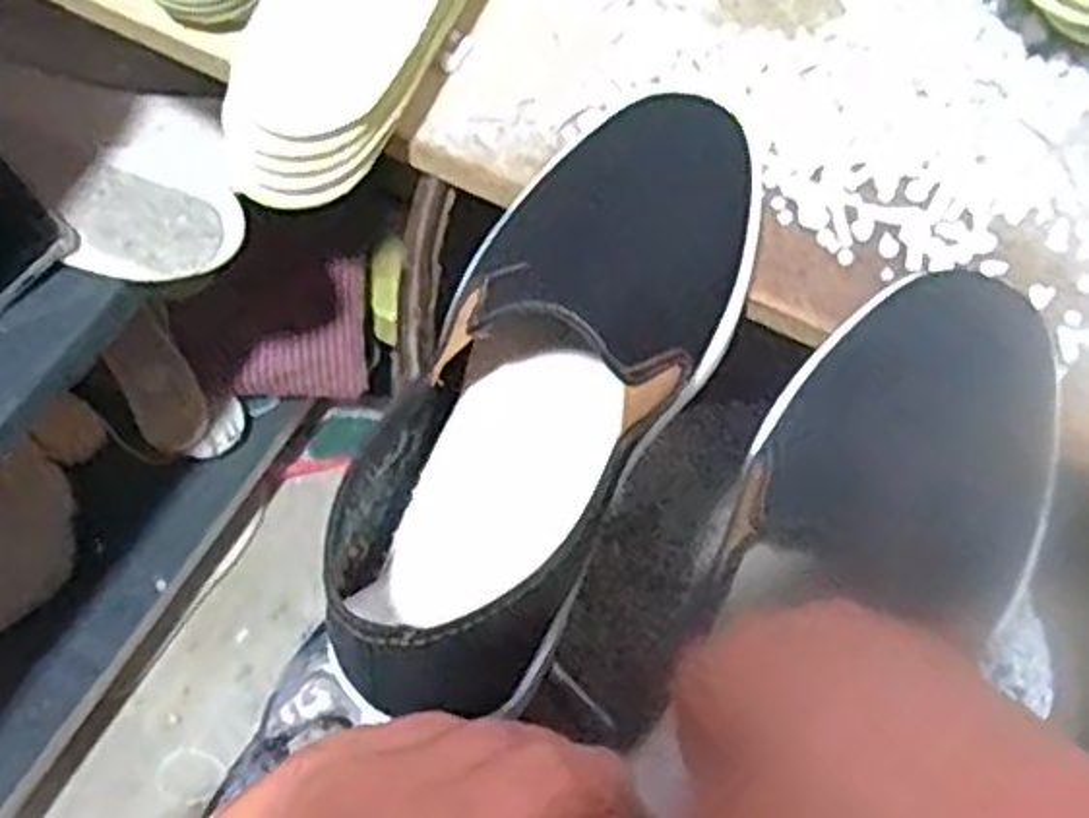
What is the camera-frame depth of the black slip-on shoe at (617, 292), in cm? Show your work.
Edges: (722, 106), (358, 694)
True size parallel to the image plane ≈ 23.6 cm
Size in the image = √((722 − 358)² + (694 − 106)²) = 692 px
Focal length ≈ 1080 px
Distance = focal length × true size / size in the image = 1080 × 23.6 / 692 = 36.8 cm
